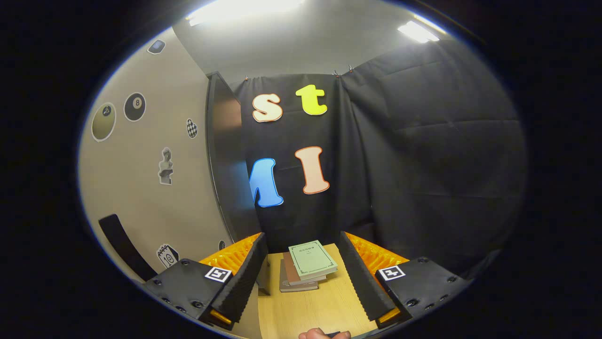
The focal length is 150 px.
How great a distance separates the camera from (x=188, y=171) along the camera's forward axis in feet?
0.742

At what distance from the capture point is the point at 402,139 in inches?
23.78

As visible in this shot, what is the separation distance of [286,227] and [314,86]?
108.9 cm

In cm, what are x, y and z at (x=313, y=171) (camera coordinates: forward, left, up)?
(89.2, -7.3, 1.4)

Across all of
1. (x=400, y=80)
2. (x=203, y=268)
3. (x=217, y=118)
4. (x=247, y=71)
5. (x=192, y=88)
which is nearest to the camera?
(x=203, y=268)

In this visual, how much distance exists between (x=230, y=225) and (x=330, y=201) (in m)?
0.670

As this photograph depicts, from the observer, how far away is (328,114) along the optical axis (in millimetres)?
906

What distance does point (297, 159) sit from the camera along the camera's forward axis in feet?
2.877

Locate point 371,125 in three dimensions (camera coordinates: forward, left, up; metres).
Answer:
(0.771, -0.405, 0.315)

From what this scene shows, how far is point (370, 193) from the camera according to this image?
0.818 m

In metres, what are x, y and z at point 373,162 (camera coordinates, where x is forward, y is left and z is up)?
(0.777, -0.401, 0.067)

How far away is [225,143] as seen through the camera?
1.333 feet

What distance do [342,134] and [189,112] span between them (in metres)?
0.827

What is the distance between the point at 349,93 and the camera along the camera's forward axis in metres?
0.874

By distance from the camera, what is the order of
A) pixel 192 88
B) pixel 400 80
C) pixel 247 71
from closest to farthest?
pixel 192 88 → pixel 400 80 → pixel 247 71

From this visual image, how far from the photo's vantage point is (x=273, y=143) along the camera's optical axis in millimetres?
854

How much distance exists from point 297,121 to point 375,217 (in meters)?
0.815

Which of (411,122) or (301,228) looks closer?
(411,122)

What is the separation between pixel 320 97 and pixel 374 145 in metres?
0.510

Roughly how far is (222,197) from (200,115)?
24.2 centimetres

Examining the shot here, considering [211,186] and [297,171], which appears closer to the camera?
[211,186]

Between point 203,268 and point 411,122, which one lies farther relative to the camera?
point 411,122

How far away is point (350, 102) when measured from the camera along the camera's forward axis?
2.888ft
